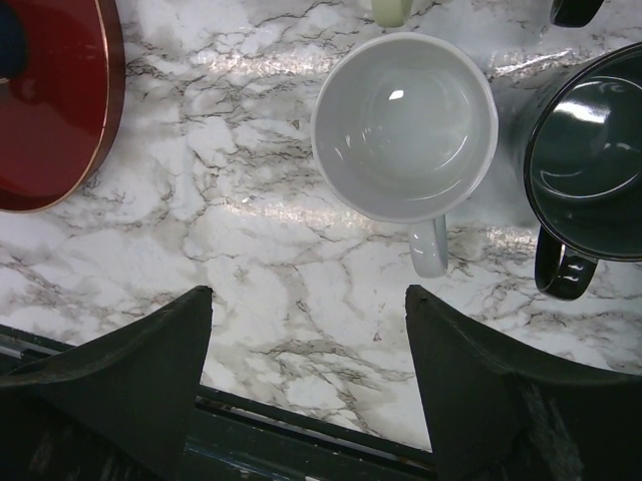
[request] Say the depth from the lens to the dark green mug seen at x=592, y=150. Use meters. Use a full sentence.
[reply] Relative to the camera, the dark green mug seen at x=592, y=150 sits at a depth of 0.233m.
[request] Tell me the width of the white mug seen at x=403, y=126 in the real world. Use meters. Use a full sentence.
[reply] To grasp the white mug seen at x=403, y=126, the gripper must open about 0.086m.
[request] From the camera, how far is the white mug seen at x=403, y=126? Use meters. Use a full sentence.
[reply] Along the camera's viewing axis, the white mug seen at x=403, y=126 is 0.267m out.
